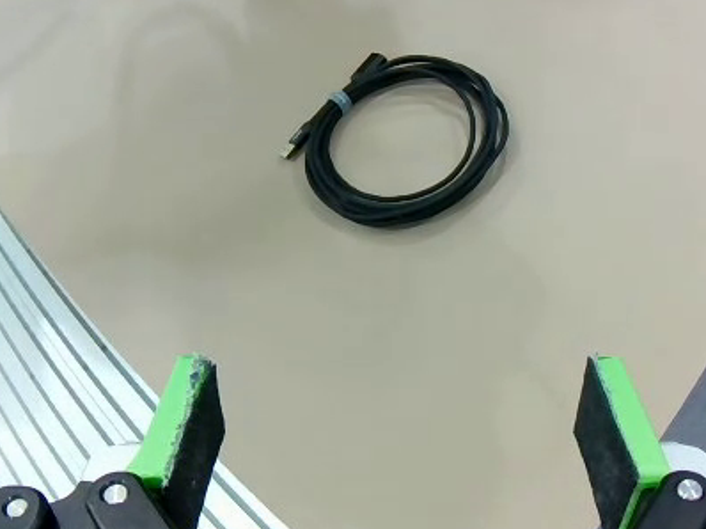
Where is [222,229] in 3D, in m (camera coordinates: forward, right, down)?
(0.489, -0.101, -0.027)

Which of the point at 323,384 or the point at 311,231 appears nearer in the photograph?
the point at 323,384

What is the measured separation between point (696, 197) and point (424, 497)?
269 millimetres

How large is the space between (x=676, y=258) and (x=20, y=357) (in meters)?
0.683

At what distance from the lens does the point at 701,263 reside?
1.234ft

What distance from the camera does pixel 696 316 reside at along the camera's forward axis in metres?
0.363

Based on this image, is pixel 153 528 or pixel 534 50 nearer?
pixel 153 528

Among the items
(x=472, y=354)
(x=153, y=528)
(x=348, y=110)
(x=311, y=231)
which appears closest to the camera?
(x=153, y=528)

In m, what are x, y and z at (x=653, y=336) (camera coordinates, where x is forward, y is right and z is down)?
(0.367, 0.186, 0.045)

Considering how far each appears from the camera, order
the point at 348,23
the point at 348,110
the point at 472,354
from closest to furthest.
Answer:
the point at 472,354 < the point at 348,110 < the point at 348,23

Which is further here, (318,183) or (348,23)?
(348,23)

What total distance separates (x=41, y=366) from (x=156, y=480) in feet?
2.160

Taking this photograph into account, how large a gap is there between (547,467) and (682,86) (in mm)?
302

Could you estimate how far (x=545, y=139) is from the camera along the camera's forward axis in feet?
1.466

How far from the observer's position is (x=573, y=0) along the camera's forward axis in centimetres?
49.7

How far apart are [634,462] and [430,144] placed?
39.2 cm

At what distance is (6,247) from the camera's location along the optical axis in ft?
2.525

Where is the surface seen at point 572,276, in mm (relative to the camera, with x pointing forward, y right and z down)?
(399, 141, 8)

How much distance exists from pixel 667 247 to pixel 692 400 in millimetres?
916

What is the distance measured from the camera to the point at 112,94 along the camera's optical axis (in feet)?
1.979

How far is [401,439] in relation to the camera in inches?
15.15

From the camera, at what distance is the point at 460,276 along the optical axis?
16.54 inches

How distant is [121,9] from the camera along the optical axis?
671 millimetres
